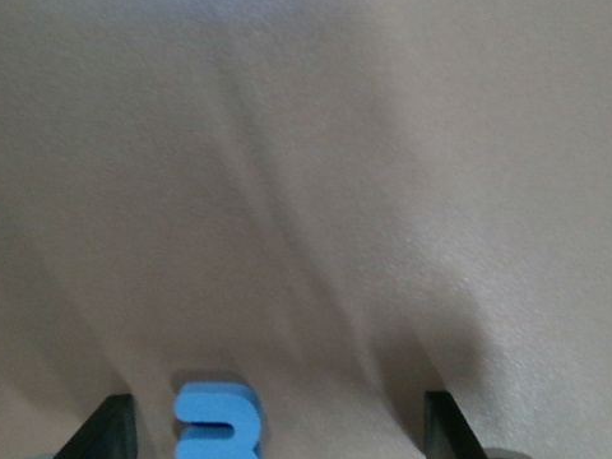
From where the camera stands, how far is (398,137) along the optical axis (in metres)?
0.137

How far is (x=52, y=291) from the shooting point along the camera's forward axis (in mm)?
144

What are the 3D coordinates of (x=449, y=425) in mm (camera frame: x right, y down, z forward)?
(37, 50, 127)

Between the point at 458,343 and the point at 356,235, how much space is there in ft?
0.144

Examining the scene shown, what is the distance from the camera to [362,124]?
137mm

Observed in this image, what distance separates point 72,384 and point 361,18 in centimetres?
13.5

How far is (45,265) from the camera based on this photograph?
0.143m

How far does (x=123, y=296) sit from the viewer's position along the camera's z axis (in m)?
0.144

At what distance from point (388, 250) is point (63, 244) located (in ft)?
0.307

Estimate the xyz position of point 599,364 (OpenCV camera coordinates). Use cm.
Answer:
(8.7, 4.0, 14.4)

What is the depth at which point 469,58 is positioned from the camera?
135 mm

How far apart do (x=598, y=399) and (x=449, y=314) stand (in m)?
0.052

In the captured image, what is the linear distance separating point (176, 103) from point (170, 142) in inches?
0.43

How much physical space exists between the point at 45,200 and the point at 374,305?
0.099 metres

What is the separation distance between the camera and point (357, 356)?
14.5 centimetres

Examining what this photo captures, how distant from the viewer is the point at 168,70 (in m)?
0.137

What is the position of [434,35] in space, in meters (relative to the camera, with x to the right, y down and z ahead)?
(0.035, -0.054, 0.134)

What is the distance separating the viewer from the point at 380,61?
13.5 centimetres
